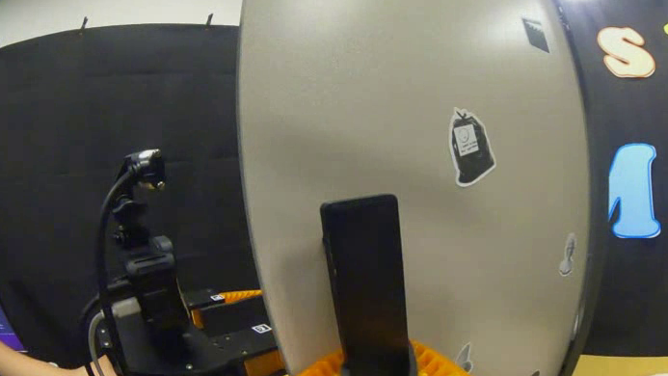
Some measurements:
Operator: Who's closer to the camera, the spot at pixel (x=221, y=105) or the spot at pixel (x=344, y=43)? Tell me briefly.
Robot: It's the spot at pixel (x=344, y=43).
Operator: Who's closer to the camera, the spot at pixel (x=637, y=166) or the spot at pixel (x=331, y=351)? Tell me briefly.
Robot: It's the spot at pixel (x=331, y=351).
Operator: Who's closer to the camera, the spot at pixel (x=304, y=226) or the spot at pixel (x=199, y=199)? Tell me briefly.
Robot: It's the spot at pixel (x=304, y=226).
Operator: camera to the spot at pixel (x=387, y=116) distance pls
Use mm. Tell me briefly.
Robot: About 138 millimetres from the camera.
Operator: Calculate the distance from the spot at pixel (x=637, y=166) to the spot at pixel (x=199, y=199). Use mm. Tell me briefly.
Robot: approx 1145 millimetres
